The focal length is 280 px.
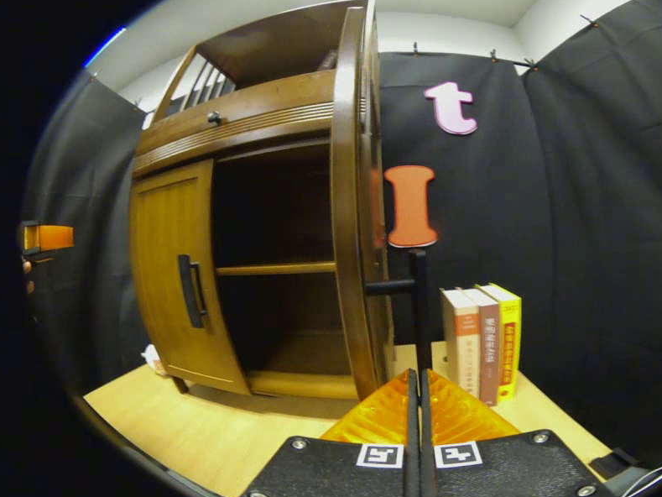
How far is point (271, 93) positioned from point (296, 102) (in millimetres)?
68

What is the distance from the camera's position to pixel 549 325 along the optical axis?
2.368 feet

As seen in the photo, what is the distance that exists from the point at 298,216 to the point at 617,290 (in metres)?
1.015

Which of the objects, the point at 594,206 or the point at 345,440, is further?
the point at 594,206

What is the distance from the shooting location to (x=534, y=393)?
1.215 feet

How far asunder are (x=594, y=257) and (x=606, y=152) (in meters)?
0.404

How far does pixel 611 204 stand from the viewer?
17.82 inches

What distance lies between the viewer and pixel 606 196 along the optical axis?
471 mm

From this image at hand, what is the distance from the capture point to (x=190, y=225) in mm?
457

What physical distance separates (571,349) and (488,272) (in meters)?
0.480

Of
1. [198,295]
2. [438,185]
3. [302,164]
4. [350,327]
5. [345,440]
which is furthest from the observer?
[438,185]

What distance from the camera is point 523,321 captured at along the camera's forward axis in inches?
29.87

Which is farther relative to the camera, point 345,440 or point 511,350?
point 511,350

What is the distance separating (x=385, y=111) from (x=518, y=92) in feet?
2.035

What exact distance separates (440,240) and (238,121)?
730mm

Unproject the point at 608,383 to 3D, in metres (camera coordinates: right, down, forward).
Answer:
(0.798, 0.510, 0.380)

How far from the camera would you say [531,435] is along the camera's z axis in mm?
48

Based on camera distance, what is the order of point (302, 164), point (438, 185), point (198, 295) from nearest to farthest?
point (198, 295)
point (302, 164)
point (438, 185)

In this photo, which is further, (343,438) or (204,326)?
(204,326)

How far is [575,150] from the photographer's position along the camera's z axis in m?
0.582

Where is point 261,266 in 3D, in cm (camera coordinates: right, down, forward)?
(-11.9, 3.3, 44.1)

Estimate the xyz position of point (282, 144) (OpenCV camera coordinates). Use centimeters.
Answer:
(-9.0, -18.8, 41.0)

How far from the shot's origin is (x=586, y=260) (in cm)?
57.4
